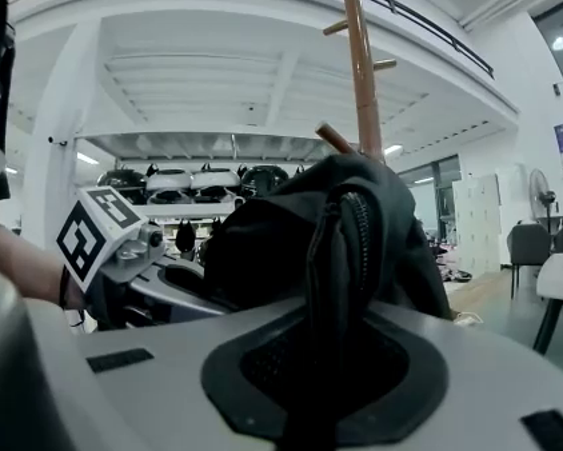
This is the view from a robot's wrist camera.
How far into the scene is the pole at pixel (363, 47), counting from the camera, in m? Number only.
0.2
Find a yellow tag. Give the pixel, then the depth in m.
Not in view.
